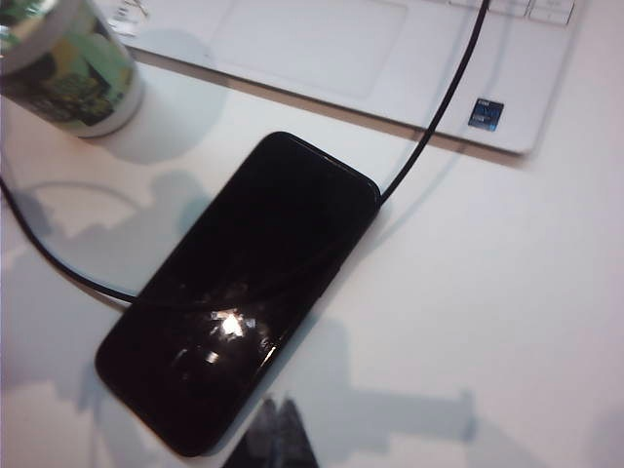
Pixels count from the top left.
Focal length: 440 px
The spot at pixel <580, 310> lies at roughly 205 millimeters from the camera.
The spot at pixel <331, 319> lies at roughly 224 millimeters from the camera.
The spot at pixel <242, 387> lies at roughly 212 millimeters from the camera.
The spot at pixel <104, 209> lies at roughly 271 millimeters from the camera.
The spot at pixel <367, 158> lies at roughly 250 millimeters from the camera.
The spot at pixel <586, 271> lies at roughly 210 millimeters from the camera.
